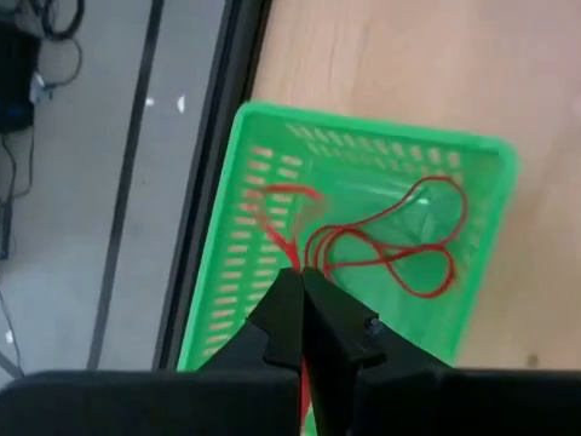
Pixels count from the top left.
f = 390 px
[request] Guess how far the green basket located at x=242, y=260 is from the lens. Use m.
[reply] Estimated at 0.195 m.
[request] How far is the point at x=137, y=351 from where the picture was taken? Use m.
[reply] That's 1.471 m.
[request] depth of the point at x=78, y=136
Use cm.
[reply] Looks like 168.5 cm.
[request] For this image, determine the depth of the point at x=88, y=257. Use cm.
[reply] It's 162.8 cm away.
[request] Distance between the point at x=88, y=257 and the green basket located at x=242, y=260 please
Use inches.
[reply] It's about 65.7 in.
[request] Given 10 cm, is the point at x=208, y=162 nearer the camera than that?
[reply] No
